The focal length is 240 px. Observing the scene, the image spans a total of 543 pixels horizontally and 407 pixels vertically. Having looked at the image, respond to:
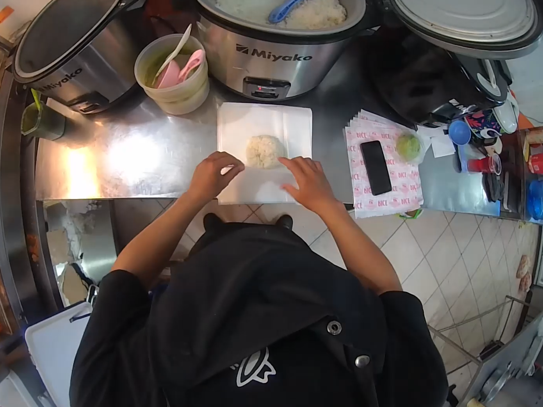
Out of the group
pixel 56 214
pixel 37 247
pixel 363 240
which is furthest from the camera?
pixel 56 214

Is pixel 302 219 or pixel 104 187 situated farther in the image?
pixel 302 219

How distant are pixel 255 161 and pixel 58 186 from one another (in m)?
0.66

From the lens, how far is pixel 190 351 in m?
0.17

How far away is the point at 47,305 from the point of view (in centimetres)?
52.5

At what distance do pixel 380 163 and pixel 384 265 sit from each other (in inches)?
14.99

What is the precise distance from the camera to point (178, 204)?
44.5cm

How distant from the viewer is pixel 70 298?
1159 mm

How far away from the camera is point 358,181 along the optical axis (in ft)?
2.24

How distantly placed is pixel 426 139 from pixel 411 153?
0.561 feet

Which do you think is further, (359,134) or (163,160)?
(359,134)

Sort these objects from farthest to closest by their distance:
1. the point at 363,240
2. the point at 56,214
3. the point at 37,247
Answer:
the point at 56,214, the point at 37,247, the point at 363,240

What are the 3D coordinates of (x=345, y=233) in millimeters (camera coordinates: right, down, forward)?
(159, 62, 499)

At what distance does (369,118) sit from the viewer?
2.256ft

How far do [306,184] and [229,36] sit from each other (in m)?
0.36

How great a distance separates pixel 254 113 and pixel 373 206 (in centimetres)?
44.6

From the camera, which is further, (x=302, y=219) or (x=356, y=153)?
(x=302, y=219)

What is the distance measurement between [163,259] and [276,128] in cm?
45.3

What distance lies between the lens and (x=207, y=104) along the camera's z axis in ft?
2.37

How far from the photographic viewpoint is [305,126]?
66.2cm

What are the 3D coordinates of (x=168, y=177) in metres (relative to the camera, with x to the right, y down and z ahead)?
(-0.281, -0.077, 0.617)

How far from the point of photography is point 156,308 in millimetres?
234

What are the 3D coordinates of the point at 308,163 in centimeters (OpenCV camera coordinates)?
(8.7, -9.4, 55.6)
